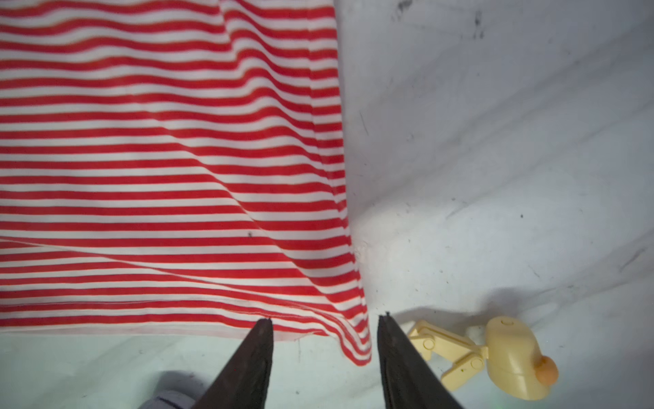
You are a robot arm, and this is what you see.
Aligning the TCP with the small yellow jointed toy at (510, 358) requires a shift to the right.
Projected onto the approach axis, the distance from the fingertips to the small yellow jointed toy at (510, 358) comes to 26 millimeters.
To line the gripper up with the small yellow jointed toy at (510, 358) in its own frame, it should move 117 millimeters to the right and 59 millimeters down.
